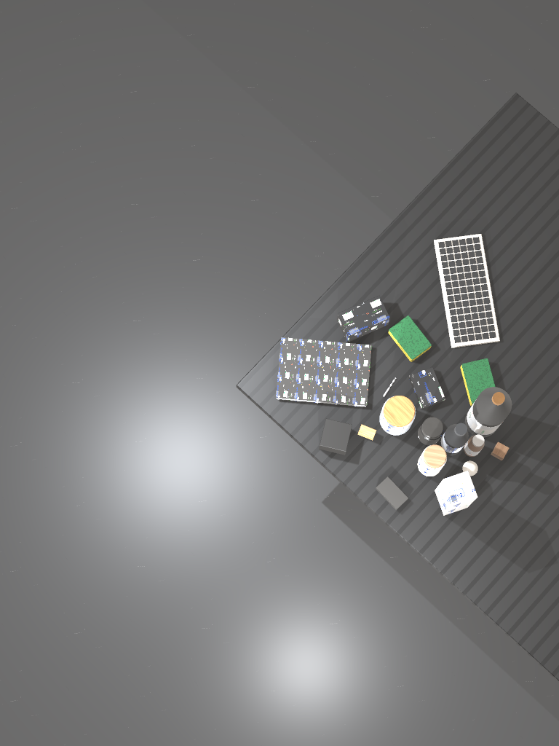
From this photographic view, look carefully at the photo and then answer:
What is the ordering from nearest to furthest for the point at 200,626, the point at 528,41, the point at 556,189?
the point at 556,189, the point at 200,626, the point at 528,41

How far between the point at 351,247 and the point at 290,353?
3.648 ft

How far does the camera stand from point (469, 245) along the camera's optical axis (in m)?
4.073

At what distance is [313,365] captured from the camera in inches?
157.24

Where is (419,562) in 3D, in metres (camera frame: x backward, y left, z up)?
(-4.805, -0.446, -0.604)

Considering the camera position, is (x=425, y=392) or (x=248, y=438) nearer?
(x=425, y=392)

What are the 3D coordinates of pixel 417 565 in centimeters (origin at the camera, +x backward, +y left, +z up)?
(-480.3, -43.9, -61.3)

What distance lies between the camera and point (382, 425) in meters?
3.954

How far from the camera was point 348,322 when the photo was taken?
3.965 meters

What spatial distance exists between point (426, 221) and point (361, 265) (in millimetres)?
219

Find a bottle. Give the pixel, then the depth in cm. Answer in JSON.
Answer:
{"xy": [454, 438], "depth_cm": 380.3}

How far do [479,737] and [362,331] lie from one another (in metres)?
1.483

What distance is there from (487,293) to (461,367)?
0.217 metres

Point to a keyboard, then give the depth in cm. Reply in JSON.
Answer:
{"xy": [466, 291], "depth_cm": 404.9}

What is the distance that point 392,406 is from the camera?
3.871 m

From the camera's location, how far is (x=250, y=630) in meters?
4.758

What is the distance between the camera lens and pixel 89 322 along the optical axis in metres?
4.970

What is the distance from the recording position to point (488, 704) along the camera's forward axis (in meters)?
4.712

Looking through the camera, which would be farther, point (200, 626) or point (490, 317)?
point (200, 626)
